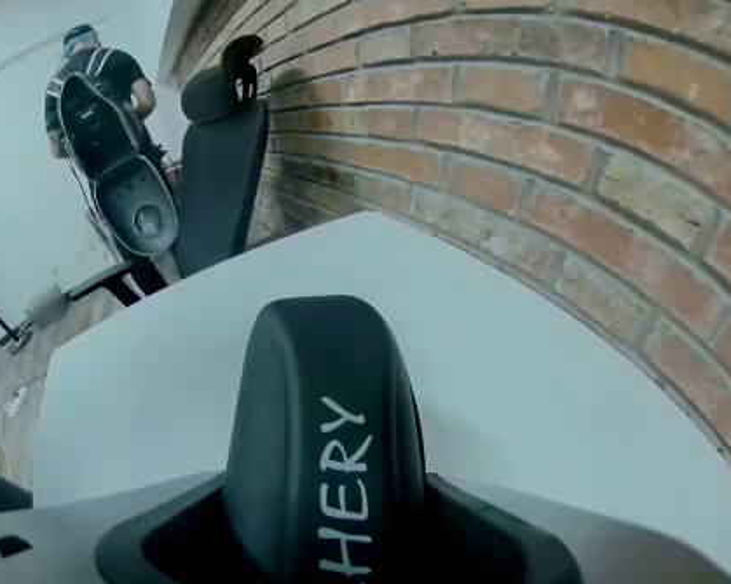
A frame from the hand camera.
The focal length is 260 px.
In camera coordinates, the spot at (506,192) has a depth of 31.5 cm.
The distance between the lens and the spot at (210,421) is 17.5 cm.
Checking the spot at (260,154) against the spot at (102,356), the farther from the camera turns out to be the spot at (260,154).
The straight-line distance between the spot at (243,210) and the spot at (552,436) is 55.1 cm.
